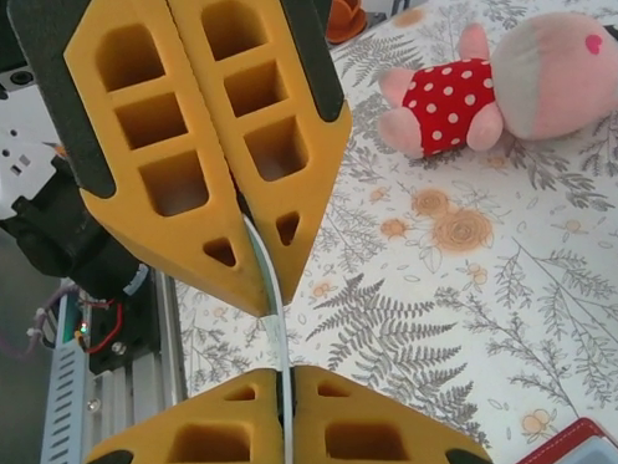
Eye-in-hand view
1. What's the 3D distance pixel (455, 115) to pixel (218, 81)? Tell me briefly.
Straight line: 14.3 inches.
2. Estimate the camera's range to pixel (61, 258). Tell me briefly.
I'd say 16.2 inches.
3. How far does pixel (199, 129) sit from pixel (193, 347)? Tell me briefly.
It comes to 14.3 inches.
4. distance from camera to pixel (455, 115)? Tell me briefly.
About 16.3 inches from the camera.
